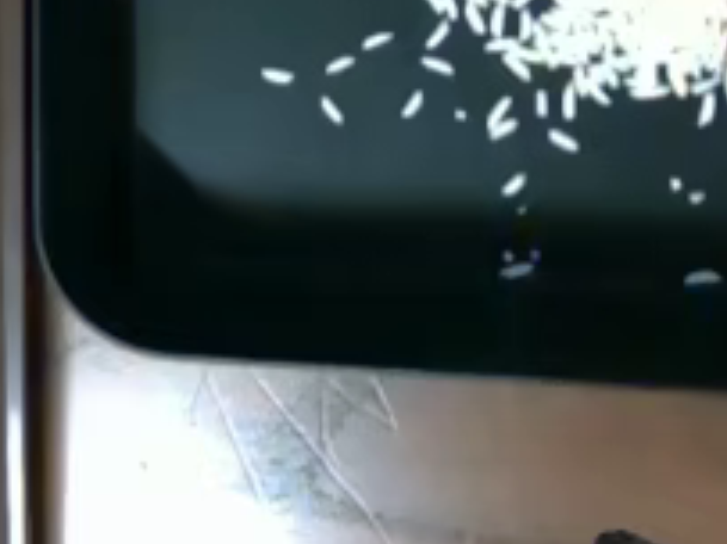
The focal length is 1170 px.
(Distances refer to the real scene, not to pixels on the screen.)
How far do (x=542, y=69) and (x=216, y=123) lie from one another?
0.213 ft

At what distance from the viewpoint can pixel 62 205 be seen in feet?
0.76

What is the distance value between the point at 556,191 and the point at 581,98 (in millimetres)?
19

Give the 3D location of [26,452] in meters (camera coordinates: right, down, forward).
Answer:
(-0.076, 0.042, 0.259)

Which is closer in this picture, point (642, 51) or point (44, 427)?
point (642, 51)

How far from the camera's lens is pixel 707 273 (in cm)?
25.1

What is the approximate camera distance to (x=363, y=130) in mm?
245

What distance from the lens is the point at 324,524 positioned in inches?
10.50

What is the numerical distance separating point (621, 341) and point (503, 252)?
0.093 ft

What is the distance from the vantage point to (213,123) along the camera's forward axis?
245 millimetres

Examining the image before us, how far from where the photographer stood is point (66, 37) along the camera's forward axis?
0.23m

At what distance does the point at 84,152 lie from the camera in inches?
9.31

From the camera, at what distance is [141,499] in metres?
0.27

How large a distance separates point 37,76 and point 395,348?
0.09 m

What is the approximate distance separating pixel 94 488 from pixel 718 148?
0.488ft

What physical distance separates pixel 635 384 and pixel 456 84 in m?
0.07

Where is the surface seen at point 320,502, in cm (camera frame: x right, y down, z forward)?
(-1.1, 5.1, 26.6)

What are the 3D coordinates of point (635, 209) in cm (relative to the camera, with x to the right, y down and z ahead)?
(5.1, -1.3, 24.8)

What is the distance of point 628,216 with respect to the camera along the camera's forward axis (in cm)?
24.8

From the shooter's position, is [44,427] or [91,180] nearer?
[91,180]
